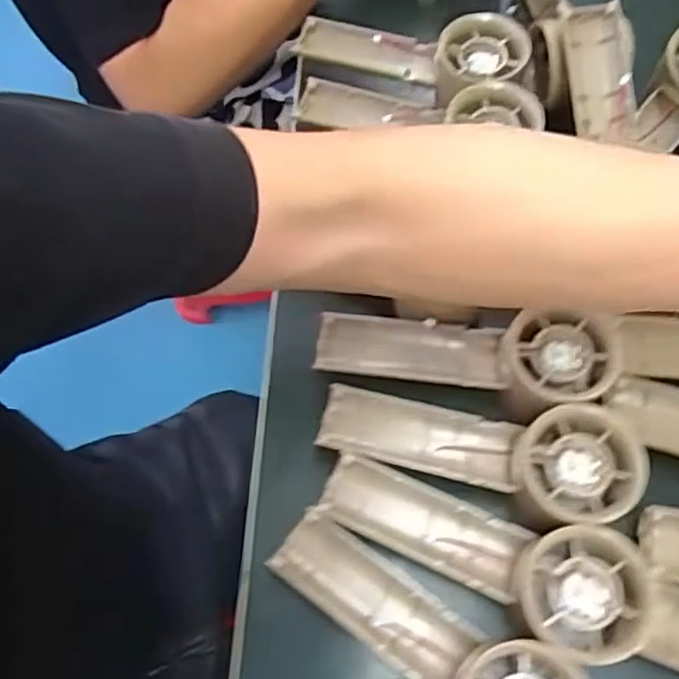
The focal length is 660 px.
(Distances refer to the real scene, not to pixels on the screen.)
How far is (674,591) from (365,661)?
0.154 metres

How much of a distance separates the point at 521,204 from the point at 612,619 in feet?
0.625

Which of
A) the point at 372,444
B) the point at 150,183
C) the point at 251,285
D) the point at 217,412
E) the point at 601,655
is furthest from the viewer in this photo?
the point at 217,412

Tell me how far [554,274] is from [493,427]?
12.5cm

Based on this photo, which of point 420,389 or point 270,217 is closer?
point 270,217

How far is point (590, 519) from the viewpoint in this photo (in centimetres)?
30.3

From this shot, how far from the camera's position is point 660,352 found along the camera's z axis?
0.359 m

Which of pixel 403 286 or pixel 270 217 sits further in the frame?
pixel 403 286

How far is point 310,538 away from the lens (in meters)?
0.332

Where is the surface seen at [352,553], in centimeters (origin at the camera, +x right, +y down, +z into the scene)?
(0.7, 10.6, 33.0)

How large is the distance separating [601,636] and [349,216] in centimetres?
21.4

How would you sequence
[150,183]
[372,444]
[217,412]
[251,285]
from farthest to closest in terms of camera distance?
[217,412]
[372,444]
[251,285]
[150,183]

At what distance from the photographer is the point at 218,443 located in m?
0.572

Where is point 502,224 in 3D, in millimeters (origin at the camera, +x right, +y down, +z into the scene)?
(59, -41, 236)

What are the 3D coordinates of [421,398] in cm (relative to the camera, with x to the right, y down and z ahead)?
(4.4, 3.2, 35.6)

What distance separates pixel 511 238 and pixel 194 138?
4.58 inches

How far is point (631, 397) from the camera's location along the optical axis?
349 millimetres

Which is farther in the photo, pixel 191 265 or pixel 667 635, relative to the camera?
pixel 667 635

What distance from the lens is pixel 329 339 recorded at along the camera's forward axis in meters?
0.376

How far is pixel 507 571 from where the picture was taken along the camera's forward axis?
1.025 feet

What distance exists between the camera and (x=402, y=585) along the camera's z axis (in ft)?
1.052

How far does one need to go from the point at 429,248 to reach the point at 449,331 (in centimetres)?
13.0

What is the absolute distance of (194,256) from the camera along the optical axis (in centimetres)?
23.5
